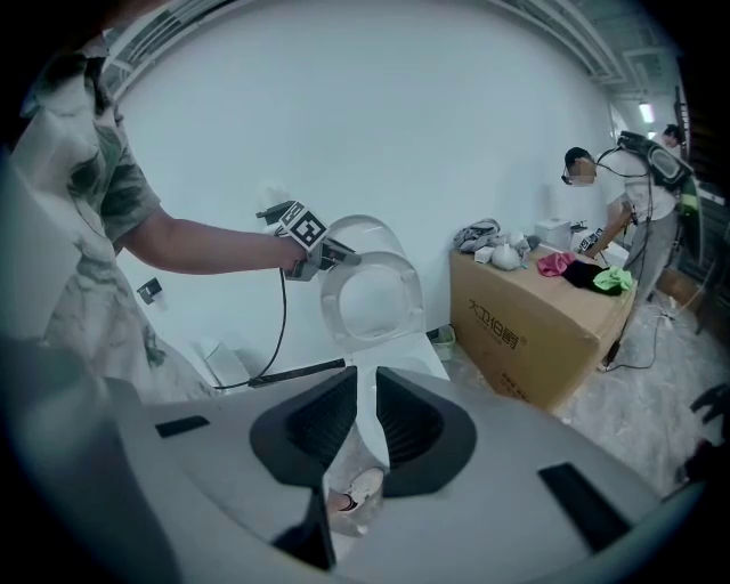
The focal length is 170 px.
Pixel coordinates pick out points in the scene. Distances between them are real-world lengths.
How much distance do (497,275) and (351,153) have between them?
2.813 feet

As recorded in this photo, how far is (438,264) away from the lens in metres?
1.002

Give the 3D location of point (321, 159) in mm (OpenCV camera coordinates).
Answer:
(-210, -591, 691)

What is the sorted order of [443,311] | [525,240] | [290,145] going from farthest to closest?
[443,311] > [525,240] > [290,145]

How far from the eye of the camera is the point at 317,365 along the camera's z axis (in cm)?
121.0

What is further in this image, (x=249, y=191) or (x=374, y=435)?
(x=249, y=191)

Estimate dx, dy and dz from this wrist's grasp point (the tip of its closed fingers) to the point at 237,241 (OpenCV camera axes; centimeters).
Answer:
(-25.2, -14.2, 19.1)

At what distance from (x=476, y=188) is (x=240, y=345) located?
6.045 ft

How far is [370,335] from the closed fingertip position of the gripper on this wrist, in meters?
0.669

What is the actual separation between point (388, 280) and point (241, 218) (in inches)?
31.34

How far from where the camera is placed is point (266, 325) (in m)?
1.002

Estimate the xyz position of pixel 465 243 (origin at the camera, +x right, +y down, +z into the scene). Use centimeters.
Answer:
(55.2, -23.1, 86.5)

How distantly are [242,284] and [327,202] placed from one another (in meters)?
0.666

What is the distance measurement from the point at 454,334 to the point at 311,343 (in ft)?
3.346

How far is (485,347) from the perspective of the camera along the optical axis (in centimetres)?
80.6

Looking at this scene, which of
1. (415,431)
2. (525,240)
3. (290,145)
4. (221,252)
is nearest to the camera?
(415,431)

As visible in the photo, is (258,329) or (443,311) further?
(443,311)

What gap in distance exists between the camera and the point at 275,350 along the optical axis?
1093 mm

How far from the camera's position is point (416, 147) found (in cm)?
71.5

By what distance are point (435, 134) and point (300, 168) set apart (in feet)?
2.314

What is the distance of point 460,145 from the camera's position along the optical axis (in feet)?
2.372

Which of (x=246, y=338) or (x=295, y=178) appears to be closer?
(x=295, y=178)

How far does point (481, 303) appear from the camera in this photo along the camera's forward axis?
30.36 inches

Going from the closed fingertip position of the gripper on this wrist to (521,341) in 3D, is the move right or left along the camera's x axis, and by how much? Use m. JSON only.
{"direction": "right", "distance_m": 0.631}

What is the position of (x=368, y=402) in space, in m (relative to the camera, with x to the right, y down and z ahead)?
(0.011, 0.443, 0.582)

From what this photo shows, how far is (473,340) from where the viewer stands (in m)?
0.915

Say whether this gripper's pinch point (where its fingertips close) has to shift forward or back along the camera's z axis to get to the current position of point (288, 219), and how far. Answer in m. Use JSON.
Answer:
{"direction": "forward", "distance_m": 0.212}
